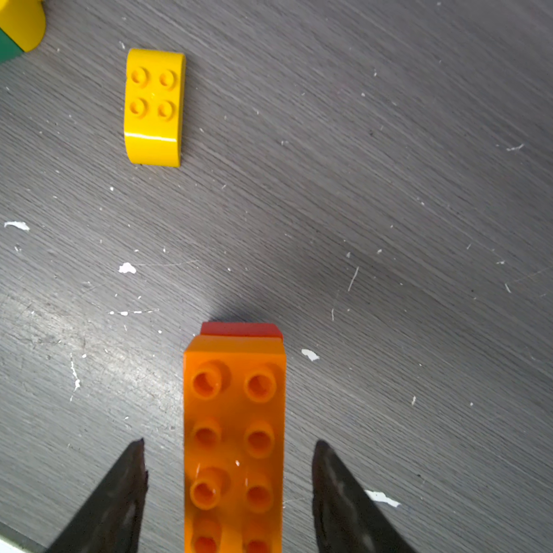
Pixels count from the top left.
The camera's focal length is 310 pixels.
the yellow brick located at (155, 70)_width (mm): 32
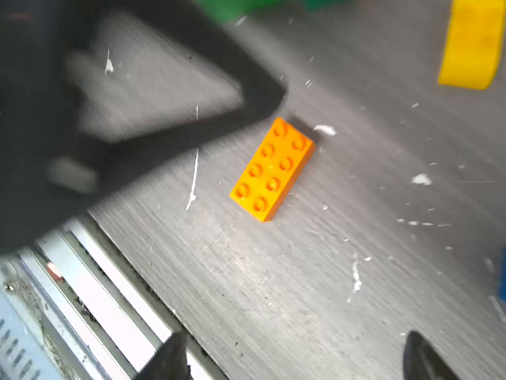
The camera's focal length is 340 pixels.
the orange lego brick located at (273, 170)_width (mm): 33
